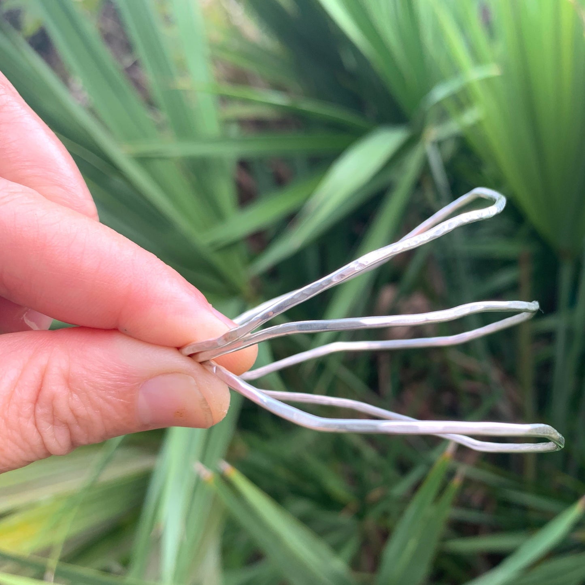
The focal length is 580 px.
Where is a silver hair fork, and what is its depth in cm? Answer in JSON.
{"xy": [344, 324], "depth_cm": 10.8}
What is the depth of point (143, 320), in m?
0.138
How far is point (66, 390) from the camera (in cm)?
13.7
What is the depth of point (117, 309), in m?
0.138
